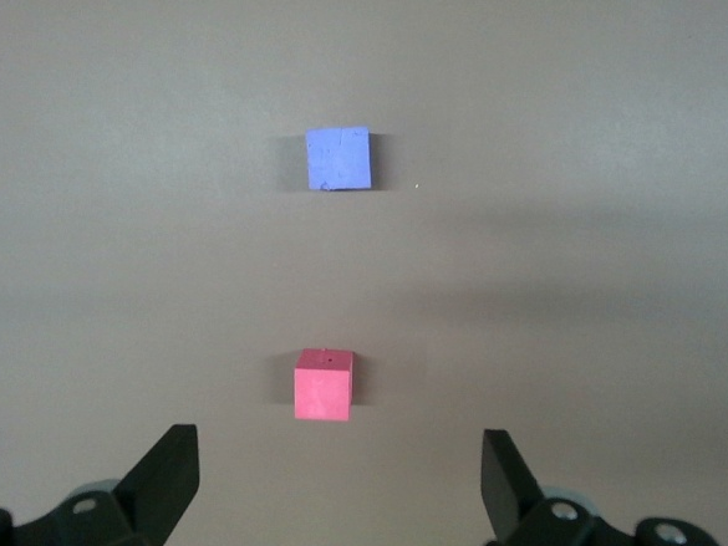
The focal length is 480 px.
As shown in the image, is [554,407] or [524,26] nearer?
[524,26]

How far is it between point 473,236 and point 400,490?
33.4 cm

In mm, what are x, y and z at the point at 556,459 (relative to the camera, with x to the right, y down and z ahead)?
(241, 233, 595)

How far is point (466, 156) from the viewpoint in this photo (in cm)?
52.8

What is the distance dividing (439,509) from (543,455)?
0.148 m

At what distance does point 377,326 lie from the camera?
1.865ft

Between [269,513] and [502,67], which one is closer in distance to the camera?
[502,67]

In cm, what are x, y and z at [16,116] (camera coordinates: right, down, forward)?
(-38.3, -17.3, 53.3)

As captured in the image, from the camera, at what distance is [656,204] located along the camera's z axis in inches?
20.91

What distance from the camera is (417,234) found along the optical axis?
1.791 feet

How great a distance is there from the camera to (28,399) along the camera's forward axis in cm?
60.1

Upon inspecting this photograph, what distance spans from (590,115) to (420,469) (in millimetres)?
462

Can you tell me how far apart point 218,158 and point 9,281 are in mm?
294

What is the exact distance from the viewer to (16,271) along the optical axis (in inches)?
22.38

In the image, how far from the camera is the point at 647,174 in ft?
1.723

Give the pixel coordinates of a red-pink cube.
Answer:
[325,384]

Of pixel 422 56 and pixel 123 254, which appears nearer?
pixel 422 56

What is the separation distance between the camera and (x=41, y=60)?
0.521 meters

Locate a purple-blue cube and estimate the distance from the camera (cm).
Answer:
(340,159), 47.7 cm
